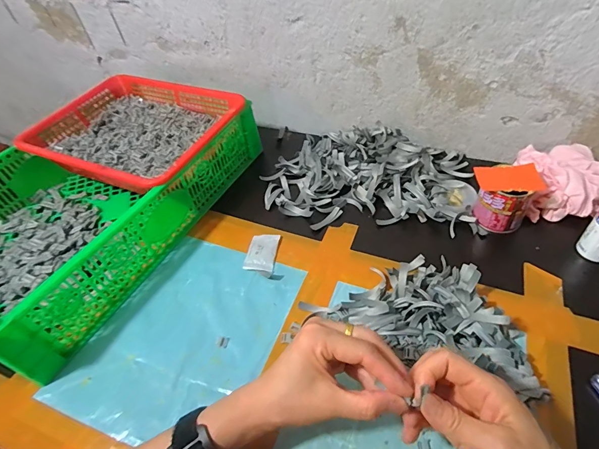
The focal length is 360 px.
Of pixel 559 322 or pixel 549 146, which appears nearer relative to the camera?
pixel 559 322

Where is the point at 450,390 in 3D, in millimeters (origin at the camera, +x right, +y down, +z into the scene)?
(127, 139, 292)

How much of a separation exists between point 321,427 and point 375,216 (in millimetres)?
292

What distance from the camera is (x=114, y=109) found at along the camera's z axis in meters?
0.68

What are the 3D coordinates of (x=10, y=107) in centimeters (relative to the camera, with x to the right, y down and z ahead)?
(-85.8, -35.0, 115.0)

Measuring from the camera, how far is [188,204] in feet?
1.81

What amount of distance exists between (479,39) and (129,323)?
59.0 centimetres

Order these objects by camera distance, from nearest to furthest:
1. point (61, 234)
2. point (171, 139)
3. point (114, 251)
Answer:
point (114, 251) → point (61, 234) → point (171, 139)

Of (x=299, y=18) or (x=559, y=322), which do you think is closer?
(x=559, y=322)

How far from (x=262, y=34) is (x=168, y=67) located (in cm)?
24.7

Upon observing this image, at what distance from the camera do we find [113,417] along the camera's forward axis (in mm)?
381

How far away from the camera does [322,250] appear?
504mm

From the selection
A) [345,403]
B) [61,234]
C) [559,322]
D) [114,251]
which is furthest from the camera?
[61,234]

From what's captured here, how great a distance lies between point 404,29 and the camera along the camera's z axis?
513mm

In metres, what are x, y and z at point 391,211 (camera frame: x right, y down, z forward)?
(0.139, -0.019, 0.529)

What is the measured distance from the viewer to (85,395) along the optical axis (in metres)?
0.40

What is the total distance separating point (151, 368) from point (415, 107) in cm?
53.3

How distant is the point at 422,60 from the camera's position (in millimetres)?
531

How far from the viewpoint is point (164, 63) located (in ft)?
2.46

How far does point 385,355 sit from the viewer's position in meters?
0.27

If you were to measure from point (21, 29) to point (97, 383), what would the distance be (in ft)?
2.77

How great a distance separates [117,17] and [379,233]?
638mm
